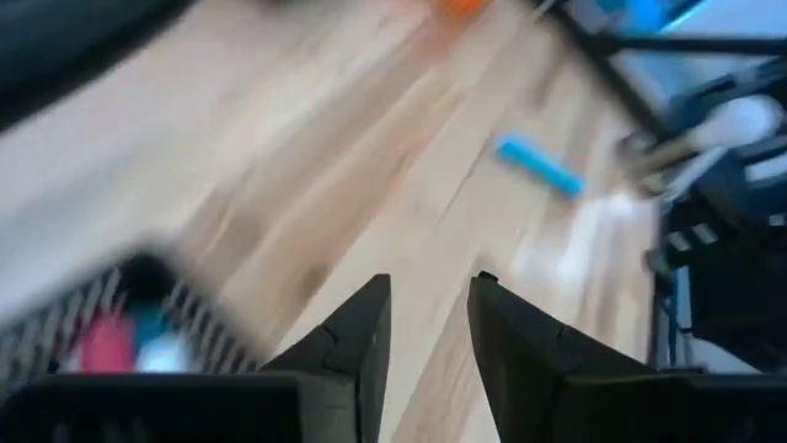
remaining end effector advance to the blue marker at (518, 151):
12.4 in
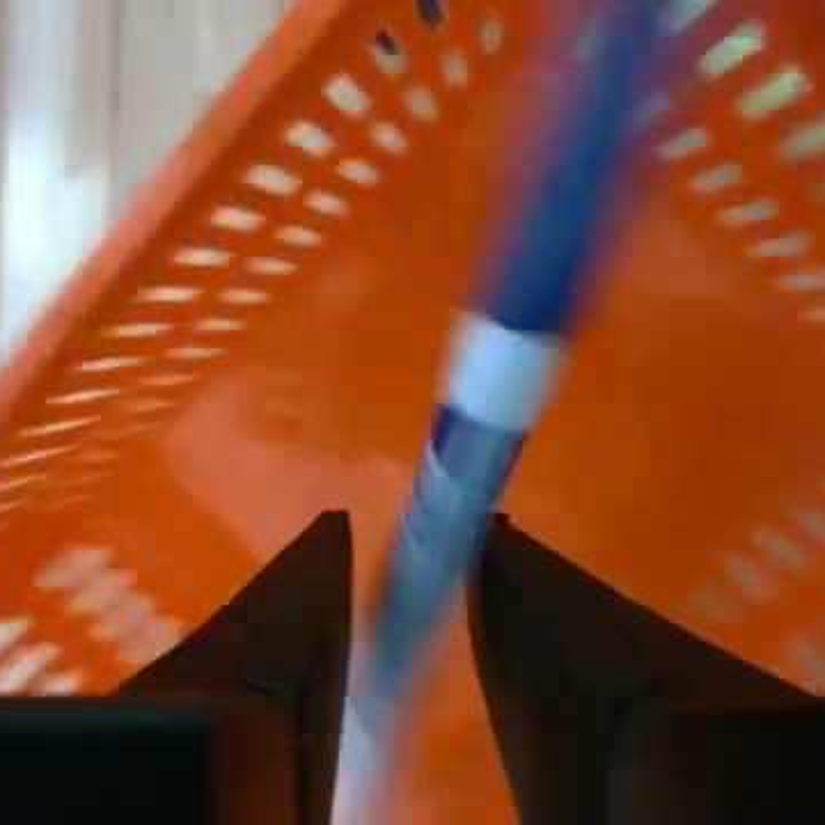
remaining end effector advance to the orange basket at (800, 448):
1.0 in
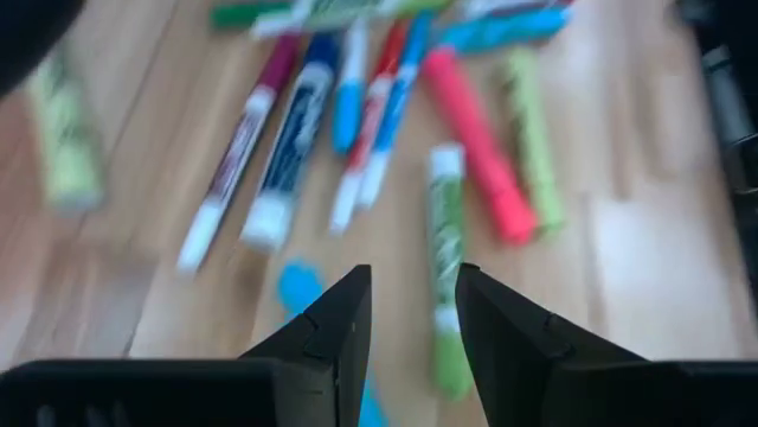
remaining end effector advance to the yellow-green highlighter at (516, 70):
6.3 in
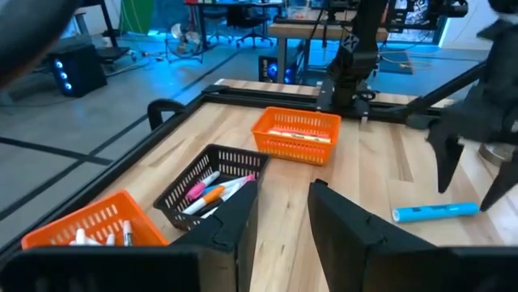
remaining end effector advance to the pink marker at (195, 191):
9.6 in
